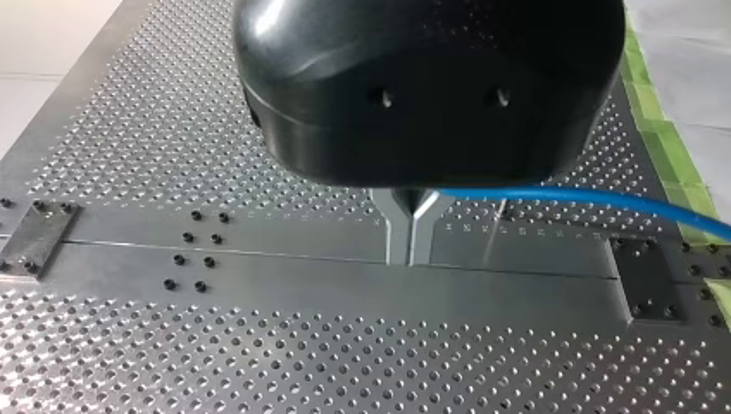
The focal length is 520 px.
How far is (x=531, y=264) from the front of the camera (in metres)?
0.54

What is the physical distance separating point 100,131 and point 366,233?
0.37m

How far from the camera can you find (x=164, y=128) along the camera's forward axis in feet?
2.19

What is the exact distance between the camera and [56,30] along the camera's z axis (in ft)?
5.59

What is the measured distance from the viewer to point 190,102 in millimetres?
703

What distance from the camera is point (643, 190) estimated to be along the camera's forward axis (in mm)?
617

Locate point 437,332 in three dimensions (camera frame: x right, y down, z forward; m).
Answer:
(0.061, 0.102, 0.490)

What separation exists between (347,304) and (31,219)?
1.151 ft

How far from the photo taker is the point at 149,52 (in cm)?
77.8

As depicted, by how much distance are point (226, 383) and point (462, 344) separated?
213 millimetres

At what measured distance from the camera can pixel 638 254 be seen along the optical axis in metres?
0.55

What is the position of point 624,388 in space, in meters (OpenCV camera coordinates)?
(0.221, 0.144, 0.458)

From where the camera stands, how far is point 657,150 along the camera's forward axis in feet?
2.18

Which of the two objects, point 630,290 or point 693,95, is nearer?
point 630,290

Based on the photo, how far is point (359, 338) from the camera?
48.6cm

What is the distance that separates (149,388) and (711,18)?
40.81 inches

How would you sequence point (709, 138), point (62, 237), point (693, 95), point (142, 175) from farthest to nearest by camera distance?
point (693, 95), point (709, 138), point (142, 175), point (62, 237)

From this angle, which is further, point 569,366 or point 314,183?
point 314,183

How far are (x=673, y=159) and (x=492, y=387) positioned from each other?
0.40 meters

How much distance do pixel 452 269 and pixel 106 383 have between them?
0.33 meters

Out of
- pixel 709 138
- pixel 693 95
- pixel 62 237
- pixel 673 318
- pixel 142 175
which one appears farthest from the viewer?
pixel 693 95

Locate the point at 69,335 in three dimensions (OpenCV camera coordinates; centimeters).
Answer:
(-27.4, 10.2, 47.7)

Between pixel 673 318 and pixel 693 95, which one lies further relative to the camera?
pixel 693 95
